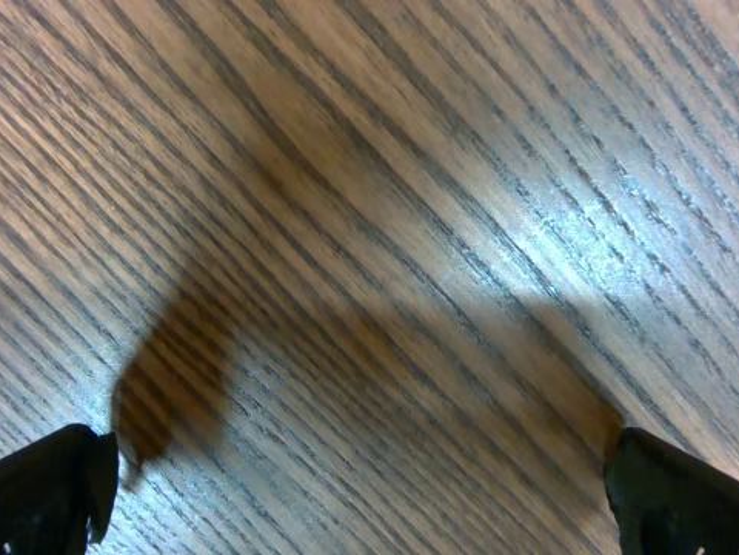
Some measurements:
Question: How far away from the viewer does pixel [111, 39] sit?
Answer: 8.4 centimetres

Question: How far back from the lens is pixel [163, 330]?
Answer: 9.5 centimetres

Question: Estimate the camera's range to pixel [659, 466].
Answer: 7.9 centimetres

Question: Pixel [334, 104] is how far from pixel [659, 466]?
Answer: 7.9 centimetres

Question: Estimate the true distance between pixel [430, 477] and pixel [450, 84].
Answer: 7.5 centimetres

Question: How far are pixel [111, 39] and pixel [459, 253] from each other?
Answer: 7.2 centimetres

